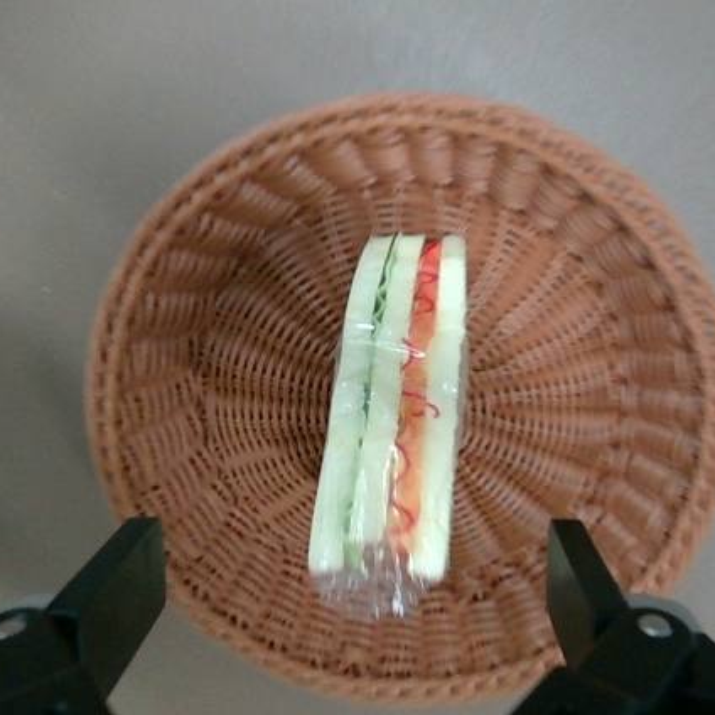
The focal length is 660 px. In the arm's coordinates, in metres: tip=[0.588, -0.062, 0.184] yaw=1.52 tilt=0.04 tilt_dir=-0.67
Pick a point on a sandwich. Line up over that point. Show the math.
Sandwich: pixel (395, 420)
Going straight down, the gripper lands at: (381, 412)
Gap right in the image ≈ 0.005 m
Gap up in the image ≈ -0.004 m
Image right, in the arm's axes = (cos(yaw), sin(yaw)) = (cos(1.52), sin(1.52)) = (0.051, 0.999)
Image up, in the arm's axes = (-sin(yaw), cos(yaw)) = (-0.999, 0.051)
Move = gap right × image right + gap up × image up = 0.005 × (0.051, 0.999) + (-0.004) × (-0.999, 0.051) = (0.004, 0.005) m
Target = tip + move = (0.588, -0.062) + (0.004, 0.005) = (0.592, -0.057) m
Length of the move = √(0.004² + 0.005²) = 0.006 m
Lined up before the move (within 0.02 m)? 0.006 < 0.02, so yes
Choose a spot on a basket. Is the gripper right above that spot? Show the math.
Basket: pixel (194, 329)
Going straight down, the gripper lands at: (381, 412)
Gap right in the image ≈ -0.099 m
Gap up in the image ≈ 0.015 m
Image right, in the arm's axes = (cos(yaw), sin(yaw)) = (cos(1.52), sin(1.52)) = (0.051, 0.999)
Image up, in the arm's axes = (-sin(yaw), cos(yaw)) = (-0.999, 0.051)
Move = gap right × image right + gap up × image up = -0.099 × (0.051, 0.999) + 0.015 × (-0.999, 0.051) = (-0.020, -0.098) m
Target = tip + move = (0.588, -0.062) + (-0.020, -0.098) = (0.568, -0.160) m
Length of the move = √((-0.020)² + (-0.098)²) = 0.100 m
Lined up (within 0.02 m)? 0.100 ≥ 0.02, so no
